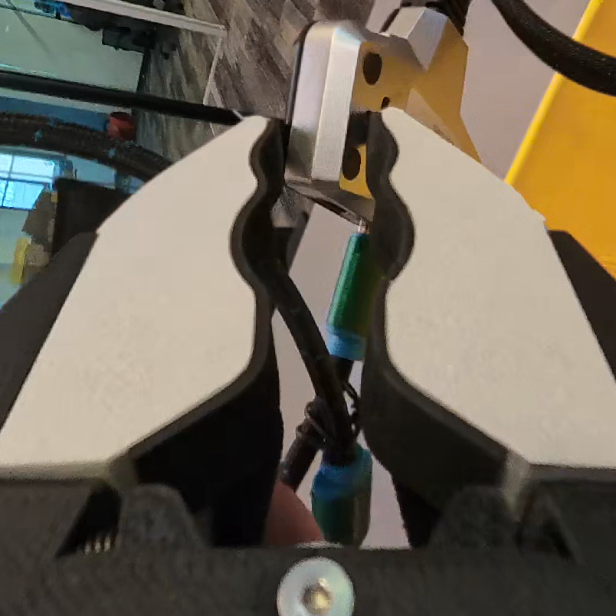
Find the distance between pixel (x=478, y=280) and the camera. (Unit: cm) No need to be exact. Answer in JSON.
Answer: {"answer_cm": 8}
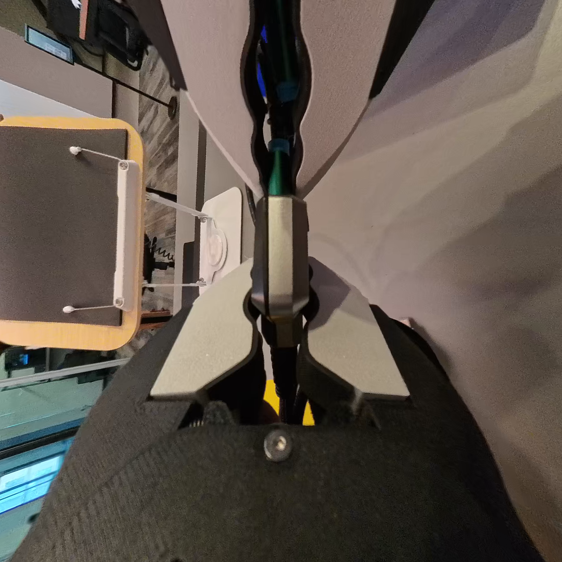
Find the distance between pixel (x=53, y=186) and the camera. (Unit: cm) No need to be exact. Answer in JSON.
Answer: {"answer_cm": 35}
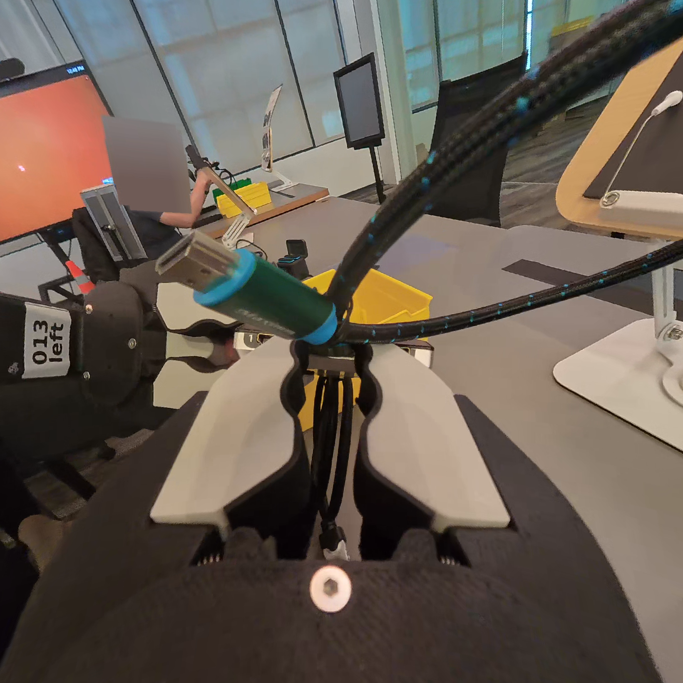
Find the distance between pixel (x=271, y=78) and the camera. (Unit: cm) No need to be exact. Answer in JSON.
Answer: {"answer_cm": 433}
